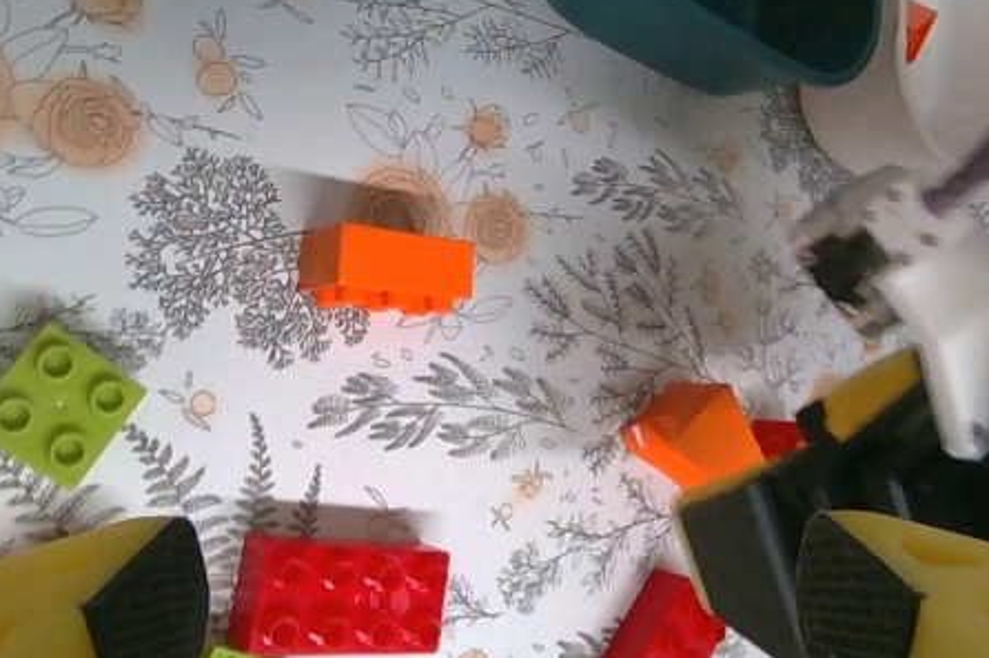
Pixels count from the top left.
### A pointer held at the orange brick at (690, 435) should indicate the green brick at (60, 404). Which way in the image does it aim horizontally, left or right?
left

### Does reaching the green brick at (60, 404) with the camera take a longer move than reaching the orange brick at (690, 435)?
no

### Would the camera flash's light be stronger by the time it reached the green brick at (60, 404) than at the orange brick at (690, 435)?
yes

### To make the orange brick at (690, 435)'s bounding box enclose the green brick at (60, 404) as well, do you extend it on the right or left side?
left

